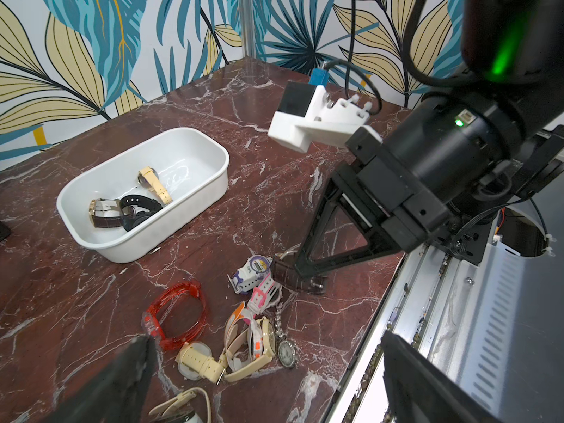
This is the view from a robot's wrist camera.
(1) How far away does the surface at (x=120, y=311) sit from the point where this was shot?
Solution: The distance from the camera to the surface at (x=120, y=311) comes out to 300 millimetres.
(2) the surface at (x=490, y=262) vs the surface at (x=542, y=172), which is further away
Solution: Comparing the surface at (x=542, y=172) and the surface at (x=490, y=262), the more distant object is the surface at (x=490, y=262).
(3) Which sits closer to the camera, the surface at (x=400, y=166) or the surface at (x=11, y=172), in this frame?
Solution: Between the surface at (x=400, y=166) and the surface at (x=11, y=172), the one more in the foreground is the surface at (x=400, y=166).
